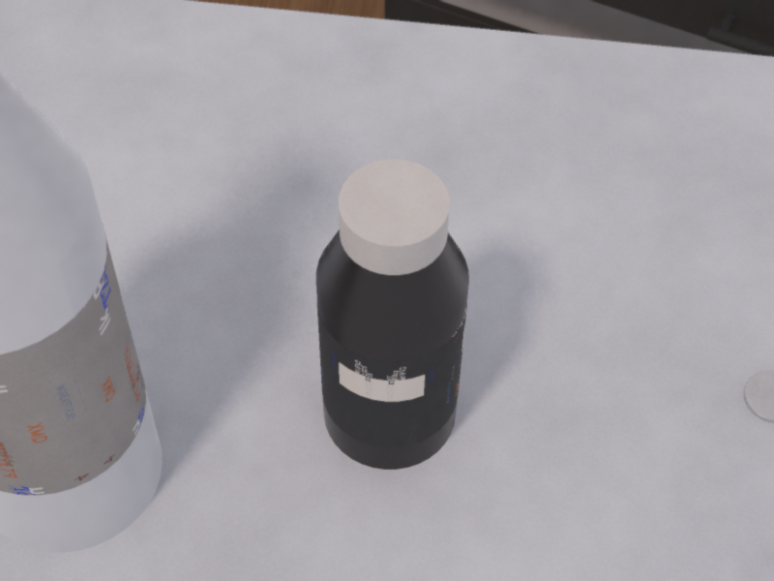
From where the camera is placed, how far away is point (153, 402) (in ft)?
1.514

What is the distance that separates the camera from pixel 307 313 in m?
0.483

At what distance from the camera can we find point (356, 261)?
0.372m

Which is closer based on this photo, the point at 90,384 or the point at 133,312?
the point at 90,384

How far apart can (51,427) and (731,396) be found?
0.229 m

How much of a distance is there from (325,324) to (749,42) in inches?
31.63

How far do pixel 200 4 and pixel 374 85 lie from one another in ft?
0.283

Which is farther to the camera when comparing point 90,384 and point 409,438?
point 409,438

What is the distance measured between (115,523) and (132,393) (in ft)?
0.180

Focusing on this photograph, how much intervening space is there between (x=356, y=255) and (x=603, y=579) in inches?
5.41

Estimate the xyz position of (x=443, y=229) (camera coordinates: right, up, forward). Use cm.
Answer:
(1.5, 1.6, 36.7)

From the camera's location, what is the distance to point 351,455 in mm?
448

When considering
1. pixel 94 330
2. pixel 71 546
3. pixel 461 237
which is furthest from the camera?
pixel 461 237

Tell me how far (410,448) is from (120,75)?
210mm

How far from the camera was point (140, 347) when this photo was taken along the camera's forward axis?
47.4 cm

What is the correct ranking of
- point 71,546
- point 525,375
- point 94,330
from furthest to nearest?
point 525,375
point 71,546
point 94,330

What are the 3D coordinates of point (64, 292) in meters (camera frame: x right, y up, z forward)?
(-0.079, -0.001, 0.333)

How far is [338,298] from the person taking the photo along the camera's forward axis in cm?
38.4

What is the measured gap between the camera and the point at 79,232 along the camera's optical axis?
329 millimetres

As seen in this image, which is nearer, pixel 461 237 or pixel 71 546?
pixel 71 546

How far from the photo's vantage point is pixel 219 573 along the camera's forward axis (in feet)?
1.399

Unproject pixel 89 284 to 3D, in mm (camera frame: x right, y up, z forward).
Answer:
(-75, 2, 343)

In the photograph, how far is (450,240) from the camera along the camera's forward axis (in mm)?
386
